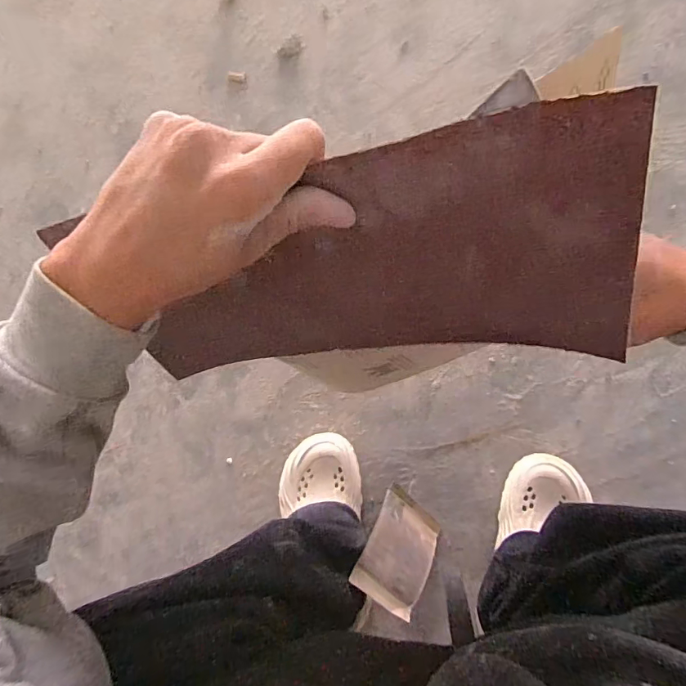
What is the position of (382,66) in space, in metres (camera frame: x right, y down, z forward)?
(0.059, -0.417, 0.701)

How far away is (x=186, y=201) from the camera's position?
0.185 m

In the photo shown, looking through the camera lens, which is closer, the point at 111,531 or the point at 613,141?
the point at 613,141

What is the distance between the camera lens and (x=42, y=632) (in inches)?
8.73

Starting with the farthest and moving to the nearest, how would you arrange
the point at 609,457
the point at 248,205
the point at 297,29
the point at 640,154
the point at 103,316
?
the point at 297,29 → the point at 609,457 → the point at 103,316 → the point at 248,205 → the point at 640,154

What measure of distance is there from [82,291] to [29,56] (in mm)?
808

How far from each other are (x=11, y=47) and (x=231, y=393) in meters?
0.676

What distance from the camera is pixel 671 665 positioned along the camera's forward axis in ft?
0.722

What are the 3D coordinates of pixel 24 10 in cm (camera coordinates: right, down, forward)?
(-51.5, -53.6, 75.3)

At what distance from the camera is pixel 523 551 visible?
53.9 cm

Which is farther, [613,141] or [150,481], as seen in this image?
[150,481]

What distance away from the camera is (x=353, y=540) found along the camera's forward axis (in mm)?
566

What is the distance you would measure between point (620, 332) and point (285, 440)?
540mm

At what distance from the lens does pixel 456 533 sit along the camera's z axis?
0.644 meters

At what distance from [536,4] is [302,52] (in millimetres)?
335

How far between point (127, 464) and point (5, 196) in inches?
19.18

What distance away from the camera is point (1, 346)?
0.706 ft

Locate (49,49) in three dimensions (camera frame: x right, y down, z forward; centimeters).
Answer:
(-47.2, -47.1, 74.9)

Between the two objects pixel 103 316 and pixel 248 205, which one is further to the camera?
pixel 103 316

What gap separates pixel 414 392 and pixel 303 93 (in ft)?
1.538

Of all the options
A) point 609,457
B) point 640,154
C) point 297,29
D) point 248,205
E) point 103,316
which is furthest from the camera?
point 297,29

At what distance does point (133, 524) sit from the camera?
2.340 feet

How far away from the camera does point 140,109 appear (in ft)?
2.364
